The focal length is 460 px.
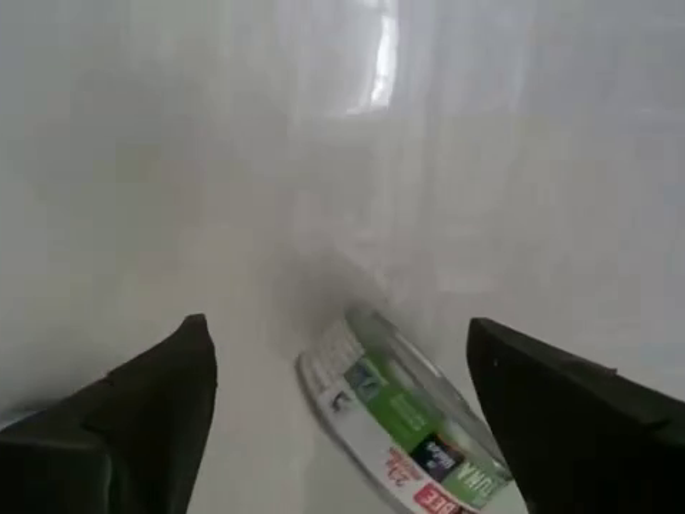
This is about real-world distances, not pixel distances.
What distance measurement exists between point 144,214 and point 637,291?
0.792 ft

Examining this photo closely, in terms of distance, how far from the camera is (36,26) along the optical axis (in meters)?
0.159

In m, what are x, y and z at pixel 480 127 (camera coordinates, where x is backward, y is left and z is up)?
(-0.202, -0.059, 0.055)

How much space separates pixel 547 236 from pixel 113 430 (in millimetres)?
212

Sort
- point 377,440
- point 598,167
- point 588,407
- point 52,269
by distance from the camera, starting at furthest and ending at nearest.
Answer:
point 598,167 > point 52,269 > point 377,440 > point 588,407

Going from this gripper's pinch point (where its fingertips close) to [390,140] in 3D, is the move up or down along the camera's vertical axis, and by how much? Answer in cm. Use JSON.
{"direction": "up", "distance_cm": 6.8}

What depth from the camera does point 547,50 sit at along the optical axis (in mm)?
198

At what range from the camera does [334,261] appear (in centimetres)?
20.8

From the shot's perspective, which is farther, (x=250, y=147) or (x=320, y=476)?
(x=320, y=476)

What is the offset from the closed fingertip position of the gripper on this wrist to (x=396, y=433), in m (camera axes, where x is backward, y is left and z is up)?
(-0.042, -0.016, -0.039)

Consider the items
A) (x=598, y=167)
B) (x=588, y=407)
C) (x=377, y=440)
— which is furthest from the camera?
(x=598, y=167)

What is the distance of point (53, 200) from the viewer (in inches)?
6.98

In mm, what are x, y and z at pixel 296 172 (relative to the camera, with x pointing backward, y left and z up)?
(-193, 20, 36)

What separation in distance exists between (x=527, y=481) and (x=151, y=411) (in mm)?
67

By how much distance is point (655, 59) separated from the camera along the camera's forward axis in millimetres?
208

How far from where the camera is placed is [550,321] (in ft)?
0.786

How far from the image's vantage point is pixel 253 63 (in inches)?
6.97

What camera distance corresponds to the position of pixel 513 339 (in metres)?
0.095

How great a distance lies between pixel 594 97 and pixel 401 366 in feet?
0.482

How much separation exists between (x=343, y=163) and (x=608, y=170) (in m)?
0.124

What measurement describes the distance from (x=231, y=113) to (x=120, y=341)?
113 millimetres

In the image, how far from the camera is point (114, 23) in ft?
0.536

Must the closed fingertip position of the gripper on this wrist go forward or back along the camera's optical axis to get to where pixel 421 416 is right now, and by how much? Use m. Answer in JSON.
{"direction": "forward", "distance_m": 0.043}

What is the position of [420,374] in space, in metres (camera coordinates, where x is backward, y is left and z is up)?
(-0.164, -0.027, -0.042)

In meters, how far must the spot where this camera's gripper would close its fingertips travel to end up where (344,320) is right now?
0.076
